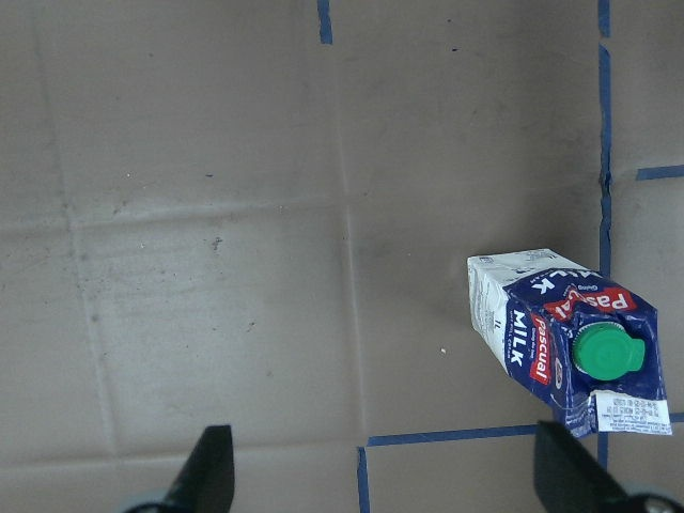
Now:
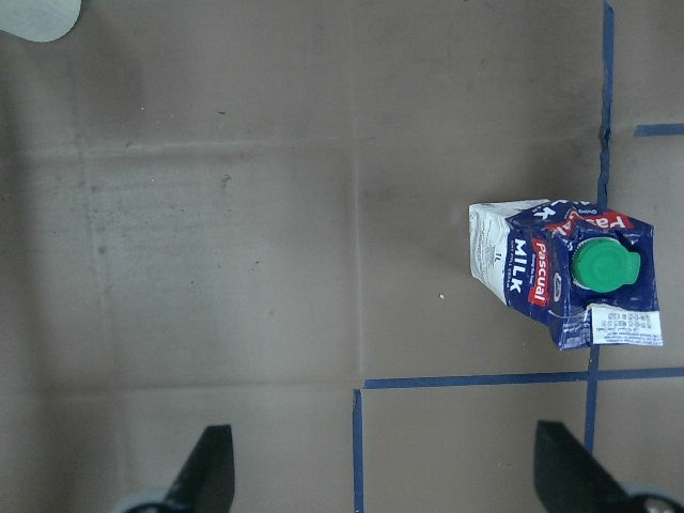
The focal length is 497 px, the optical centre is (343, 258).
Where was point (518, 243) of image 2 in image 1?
[517, 314]
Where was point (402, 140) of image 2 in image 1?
[395, 195]
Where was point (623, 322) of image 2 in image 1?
[629, 409]
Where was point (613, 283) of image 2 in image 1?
[618, 371]
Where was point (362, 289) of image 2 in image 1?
[361, 346]
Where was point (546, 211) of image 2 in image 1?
[545, 283]
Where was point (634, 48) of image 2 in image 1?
[632, 90]
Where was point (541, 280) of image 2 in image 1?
[542, 356]
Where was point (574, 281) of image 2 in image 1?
[576, 368]
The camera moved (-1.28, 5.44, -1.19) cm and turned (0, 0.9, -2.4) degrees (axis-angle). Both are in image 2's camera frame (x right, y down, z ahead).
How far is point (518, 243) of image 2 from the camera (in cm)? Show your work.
In image 1: (517, 314)
Lens distortion: small
Corrected for the turn = (517, 314) rotated by (0, -0.9, 2.4) degrees = (506, 321)
Disparity in y = 321 − 243 = 78 px
Pixels from centre = 321 − 258 = 63 px
Depth = (focal length × move down − pixels from centre × move ahead) ÷ disparity = (497 × 5.44 − 63 × (-1.19)) ÷ 78 = (2703.68 − (-74.97)) ÷ 78 = 2778.65 ÷ 78 = 35.6 cm
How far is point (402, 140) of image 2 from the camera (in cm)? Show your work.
In image 1: (395, 195)
Lens distortion: small
Corrected for the turn = (395, 195) rotated by (0, -0.9, 2.4) degrees = (390, 197)
Disparity in y = 197 − 140 = 57 px
Pixels from centre = 197 − 258 = -61 px
Depth = (focal length × move down − pixels from centre × move ahead) ÷ disparity = (497 × 5.44 − (-61) × (-1.19)) ÷ 57 = (2703.68 − 72.59) ÷ 57 = 2631.09 ÷ 57 = 46.2 cm
